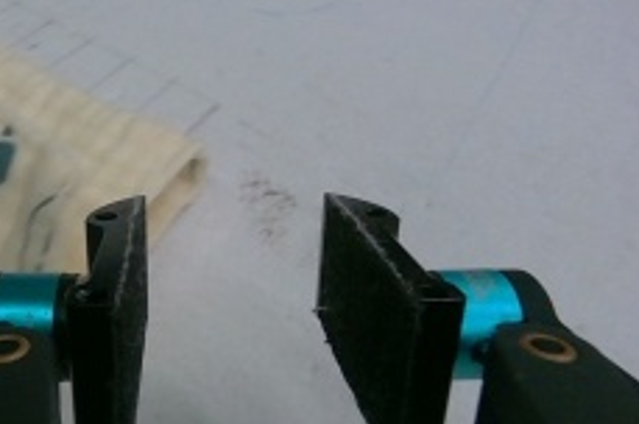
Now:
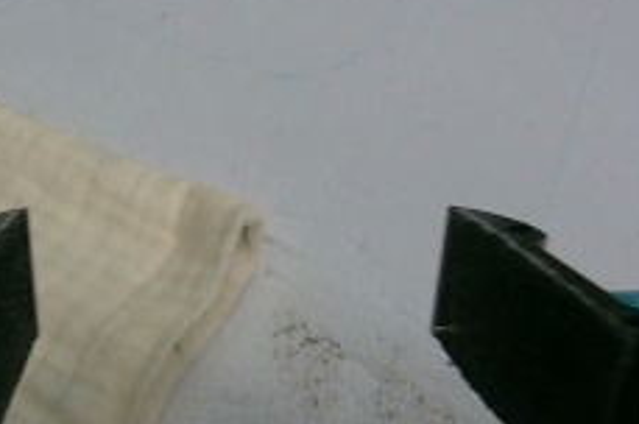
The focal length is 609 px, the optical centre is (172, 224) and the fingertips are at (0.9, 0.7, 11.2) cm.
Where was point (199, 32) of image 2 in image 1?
out of view
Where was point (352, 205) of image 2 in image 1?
[315, 108]
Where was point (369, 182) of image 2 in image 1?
[330, 94]
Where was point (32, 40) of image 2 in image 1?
out of view
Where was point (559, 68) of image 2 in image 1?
[494, 33]
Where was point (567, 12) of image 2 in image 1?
out of view
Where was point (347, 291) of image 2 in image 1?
[303, 164]
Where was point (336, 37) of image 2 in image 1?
out of view
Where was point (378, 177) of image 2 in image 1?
[337, 91]
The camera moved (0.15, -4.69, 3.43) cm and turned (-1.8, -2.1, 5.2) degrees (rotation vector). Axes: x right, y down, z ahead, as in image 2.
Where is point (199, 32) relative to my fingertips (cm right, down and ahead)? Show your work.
Same point in image 1: out of view, so can't triangulate
Estimated depth ~ 22.8 cm
Right of the camera = (x - centre x) * depth / focal length = (199 - 172) * 22.8 / 609 = 1.0 cm
Down from the camera = (y - centre y) * depth / focal length = (32 - 224) * 22.8 / 609 = -7.2 cm
Offset = (right, down, depth) - fingertips = (1.0, -7.2, 22.8) - (0.9, 0.7, 11.2) = (0.1, -7.9, 11.6) cm
Would the fingertips close on that exact spot? no
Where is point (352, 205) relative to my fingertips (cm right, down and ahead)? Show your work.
Same point in image 1: (315, 108)
Lens distortion: small
Corrected for the turn = (315, 108) rotated by (1.8, 2.1, -5.2) degrees = (328, 73)
Disparity in y = 73 - 205 = -132 px
Pixels from centre = 73 - 224 = -151 px
Depth = (focal length * move down - pixels from centre * move ahead) / disparity = (609 * (-4.69) - (-151) * 3.43) / (-132) = (-2856.21 - (-517.93)) / (-132) = -2338.28 / (-132) = 17.7 cm
Right of the camera = (x - centre x) * depth / focal length = (352 - 172) * 17.7 / 609 = 5.2 cm
Down from the camera = (y - centre y) * depth / focal length = (205 - 224) * 17.7 / 609 = -0.6 cm
Offset = (right, down, depth) - fingertips = (5.2, -0.6, 17.7) - (0.9, 0.7, 11.2) = (4.3, -1.3, 6.5) cm
Would the fingertips close on that exact spot? no
